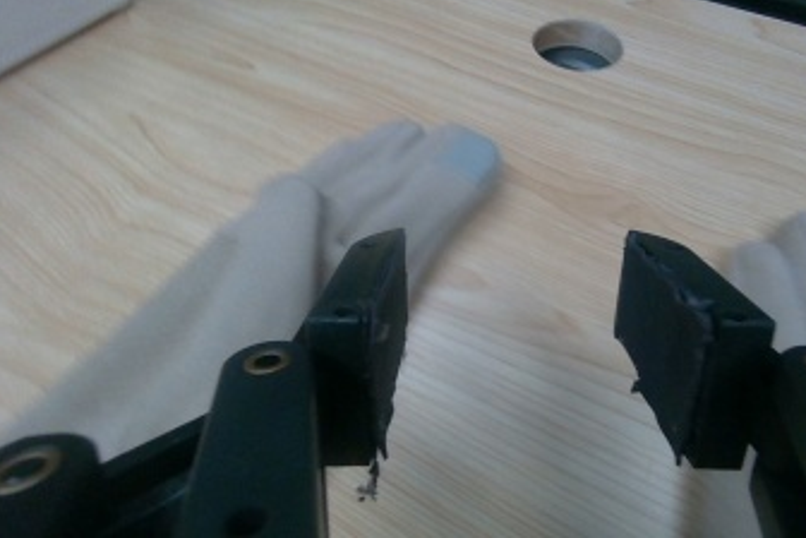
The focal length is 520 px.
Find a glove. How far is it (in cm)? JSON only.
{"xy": [404, 178], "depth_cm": 19.9}
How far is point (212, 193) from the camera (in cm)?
21.9
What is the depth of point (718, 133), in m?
0.247
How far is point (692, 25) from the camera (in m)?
0.303
